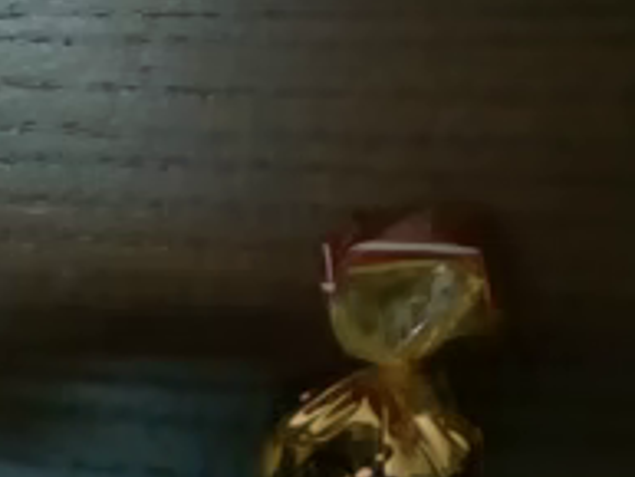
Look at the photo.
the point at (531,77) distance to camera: 10.3 centimeters.
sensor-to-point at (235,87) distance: 10.2 centimeters.
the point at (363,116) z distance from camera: 10.4 centimeters.
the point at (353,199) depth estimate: 10.6 centimeters.
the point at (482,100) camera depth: 10.3 centimeters.
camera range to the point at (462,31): 10.1 centimeters.
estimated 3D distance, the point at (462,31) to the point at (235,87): 2.2 centimeters.
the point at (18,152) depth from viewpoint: 10.4 centimeters.
